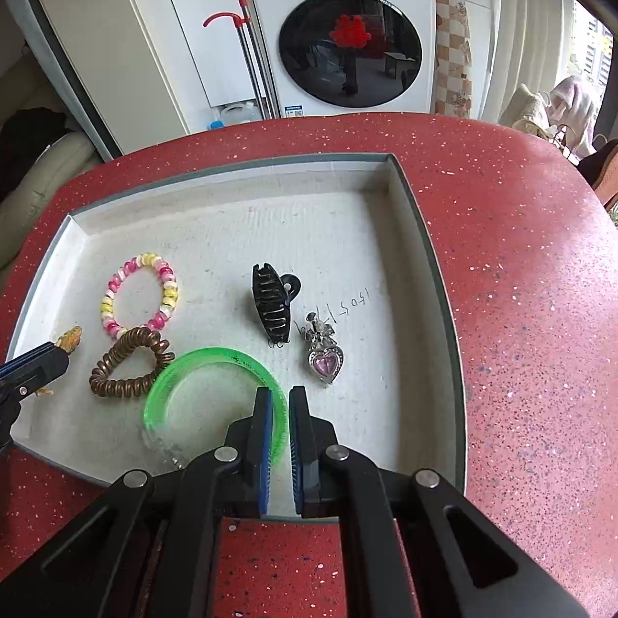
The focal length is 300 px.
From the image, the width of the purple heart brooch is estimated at 1.4 cm.
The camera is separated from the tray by 18.8 cm.
